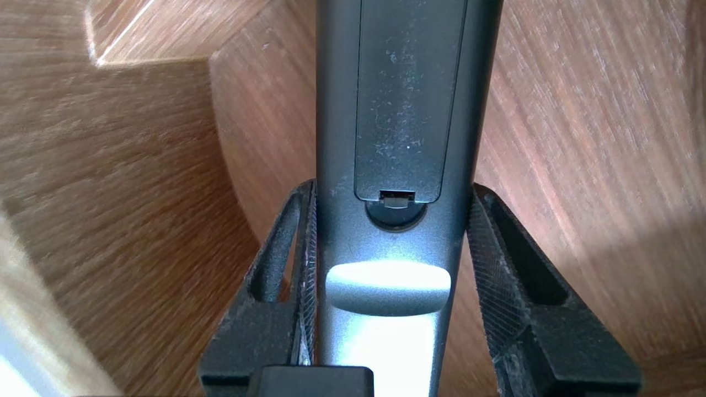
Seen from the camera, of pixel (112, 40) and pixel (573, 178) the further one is pixel (573, 178).
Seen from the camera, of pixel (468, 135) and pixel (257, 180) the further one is pixel (257, 180).
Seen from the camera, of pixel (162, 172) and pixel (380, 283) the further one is pixel (162, 172).
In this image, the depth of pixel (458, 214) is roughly 101 millimetres.
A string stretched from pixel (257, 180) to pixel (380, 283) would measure 115 millimetres.
